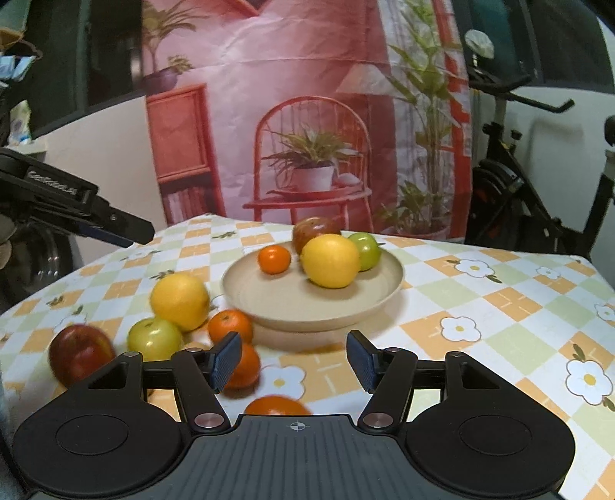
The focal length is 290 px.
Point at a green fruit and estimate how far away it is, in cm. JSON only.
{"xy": [366, 244], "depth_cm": 31.4}
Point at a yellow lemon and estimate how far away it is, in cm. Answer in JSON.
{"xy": [329, 257], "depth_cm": 28.1}
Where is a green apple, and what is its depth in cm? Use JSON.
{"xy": [154, 337], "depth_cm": 20.4}
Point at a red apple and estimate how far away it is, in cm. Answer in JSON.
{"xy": [80, 349], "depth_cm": 16.0}
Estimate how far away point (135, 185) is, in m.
1.103
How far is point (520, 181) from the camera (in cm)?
86.3
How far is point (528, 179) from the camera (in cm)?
83.9
